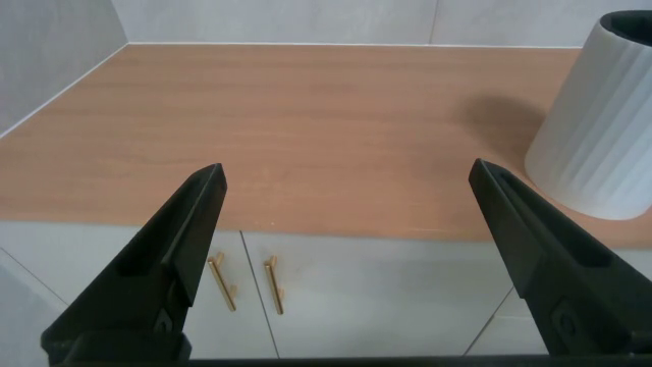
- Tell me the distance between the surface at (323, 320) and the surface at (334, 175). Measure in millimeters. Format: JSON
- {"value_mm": 300}
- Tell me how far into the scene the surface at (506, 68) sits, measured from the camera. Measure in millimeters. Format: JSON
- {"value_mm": 704}
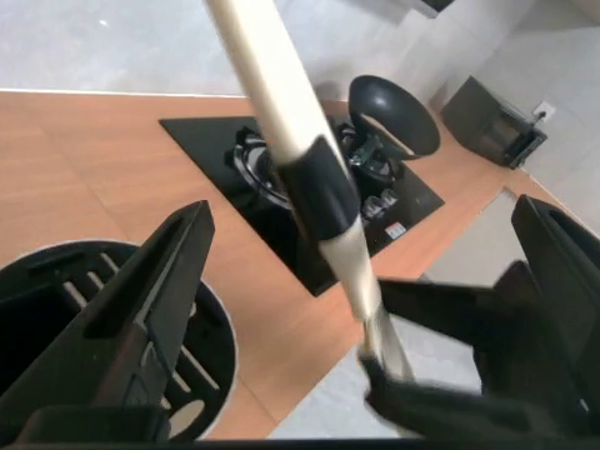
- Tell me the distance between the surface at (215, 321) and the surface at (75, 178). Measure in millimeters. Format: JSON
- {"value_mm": 347}
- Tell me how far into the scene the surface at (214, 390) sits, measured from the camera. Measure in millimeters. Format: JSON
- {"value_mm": 232}
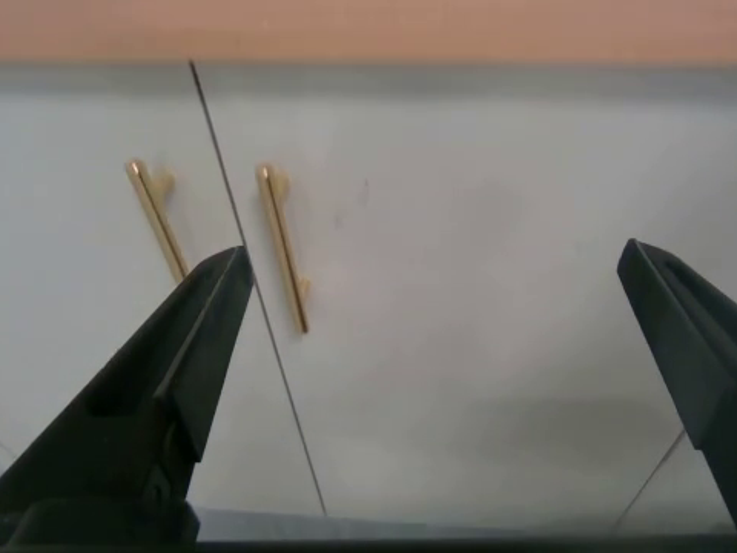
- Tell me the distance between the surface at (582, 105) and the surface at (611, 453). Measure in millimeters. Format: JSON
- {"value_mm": 475}
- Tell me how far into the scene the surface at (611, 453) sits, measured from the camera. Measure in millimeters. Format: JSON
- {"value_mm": 575}
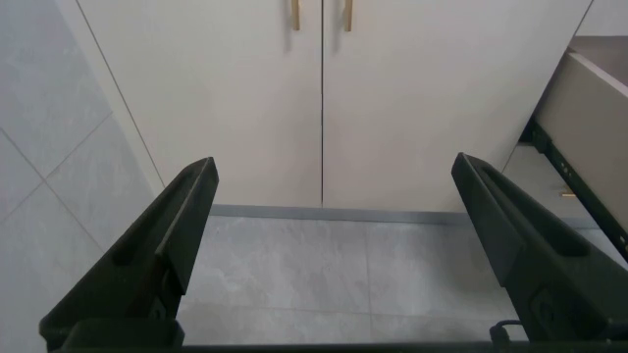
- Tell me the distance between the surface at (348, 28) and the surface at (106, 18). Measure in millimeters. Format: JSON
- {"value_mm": 388}
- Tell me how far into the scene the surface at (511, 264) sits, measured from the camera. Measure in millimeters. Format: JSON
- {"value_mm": 88}
